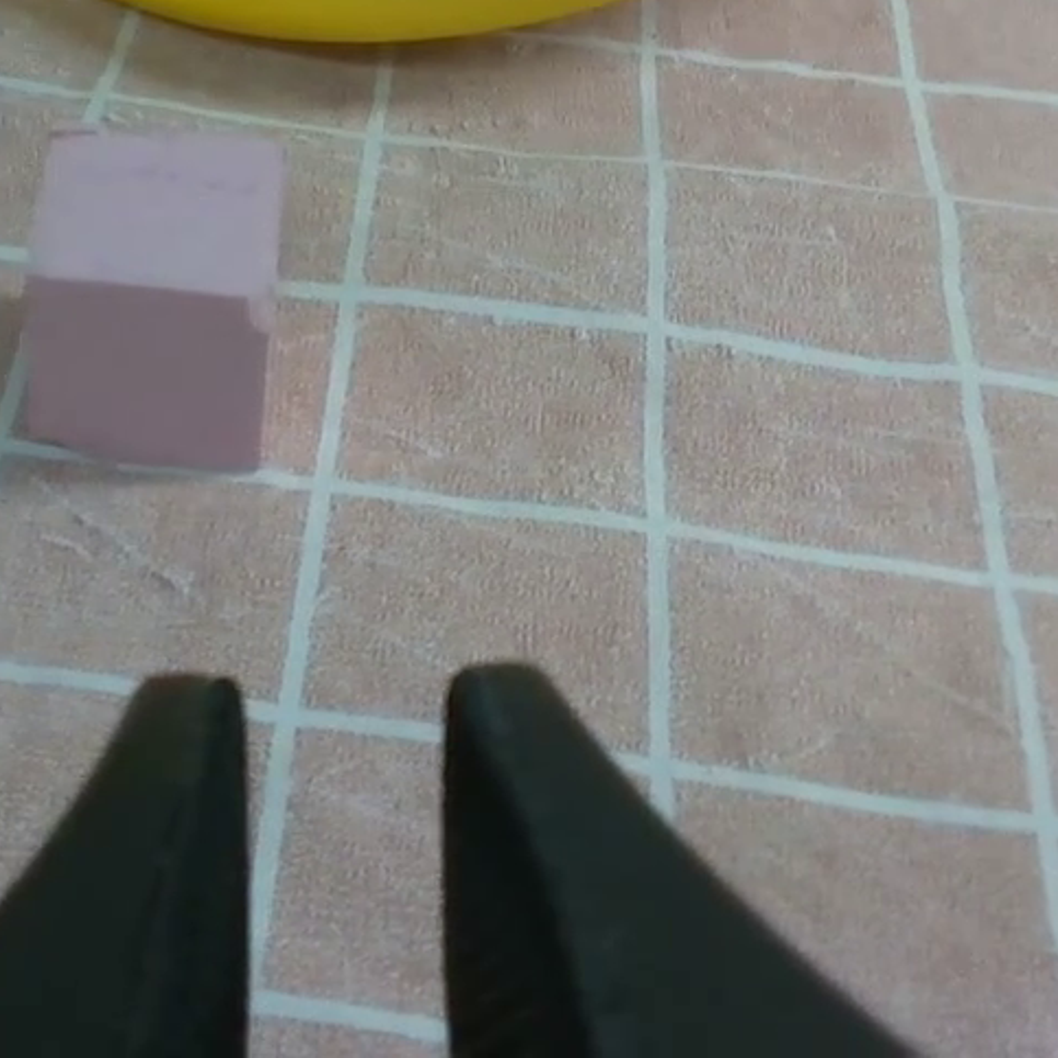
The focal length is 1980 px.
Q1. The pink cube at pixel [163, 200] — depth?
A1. About 274 millimeters from the camera.

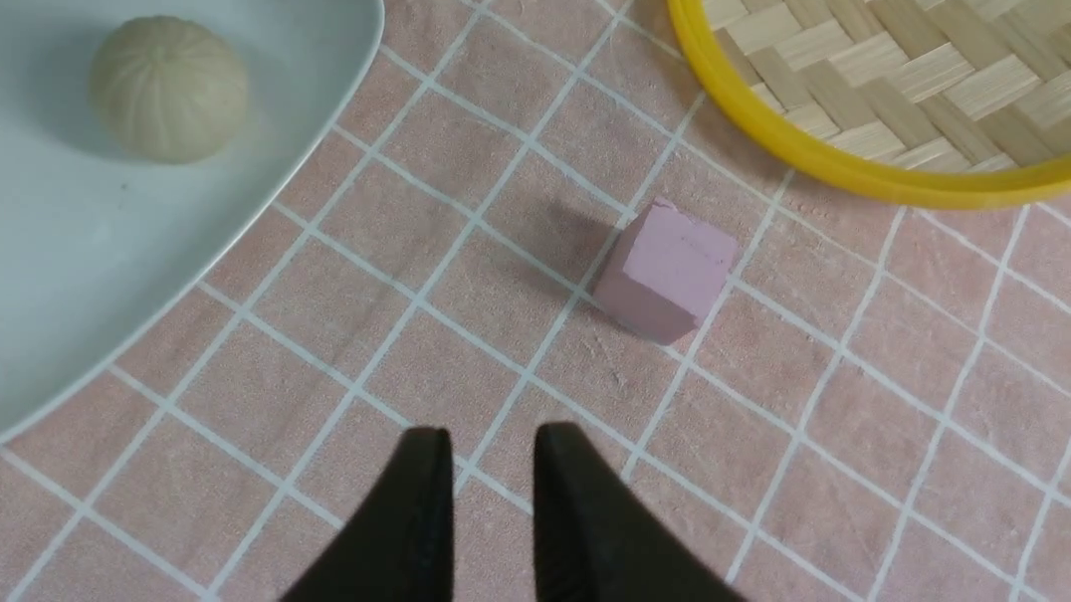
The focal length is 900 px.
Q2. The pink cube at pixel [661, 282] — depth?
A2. About 309 millimeters from the camera.

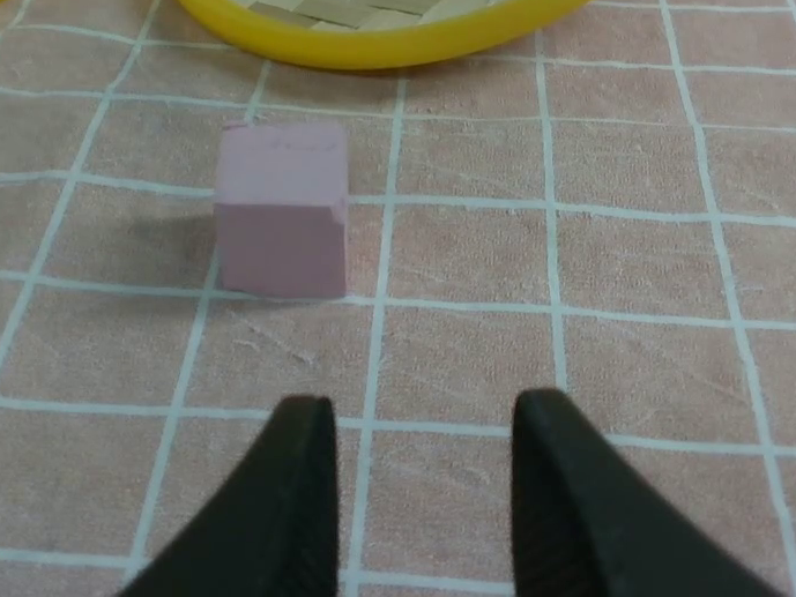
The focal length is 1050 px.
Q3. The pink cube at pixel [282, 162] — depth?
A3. About 273 millimeters from the camera.

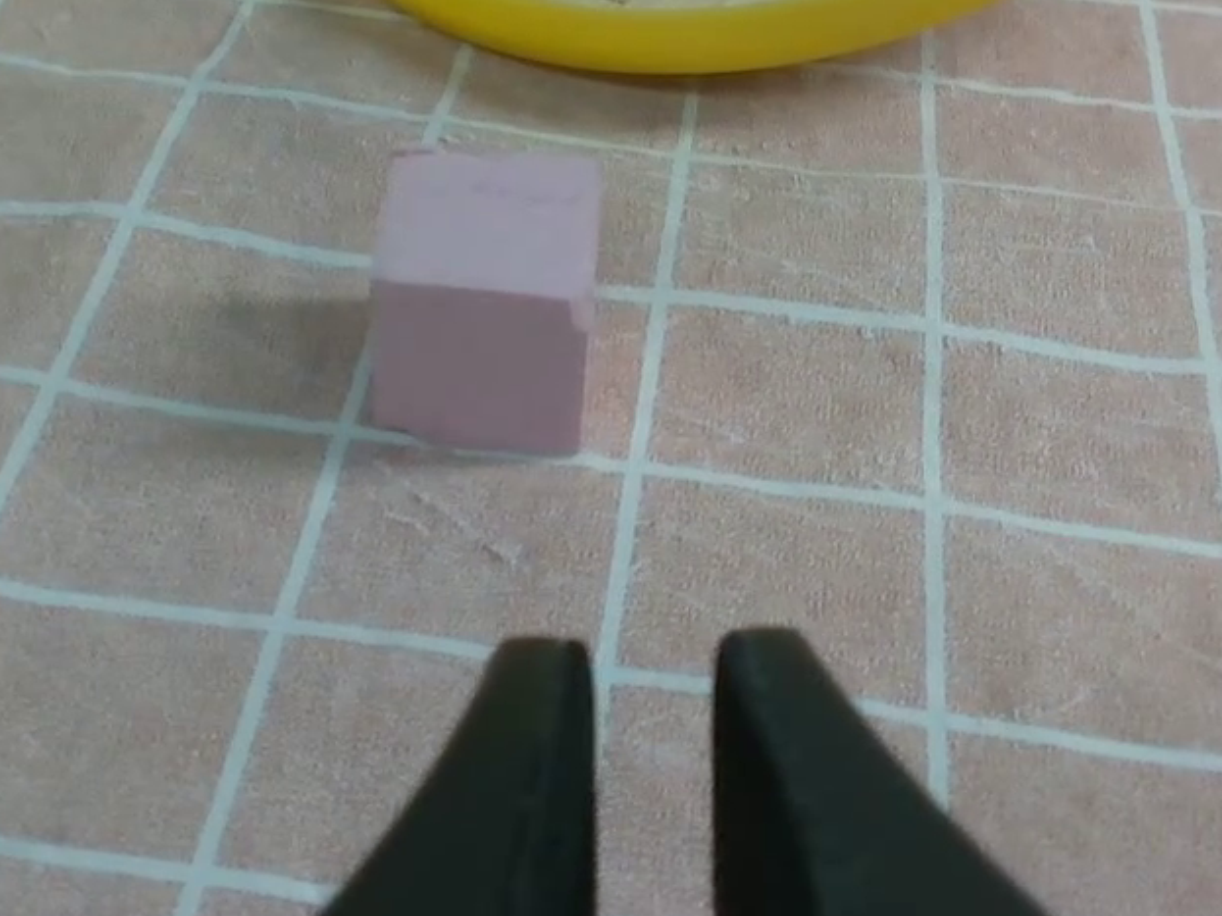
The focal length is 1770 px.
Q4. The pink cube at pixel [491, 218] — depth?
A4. About 274 millimeters from the camera.

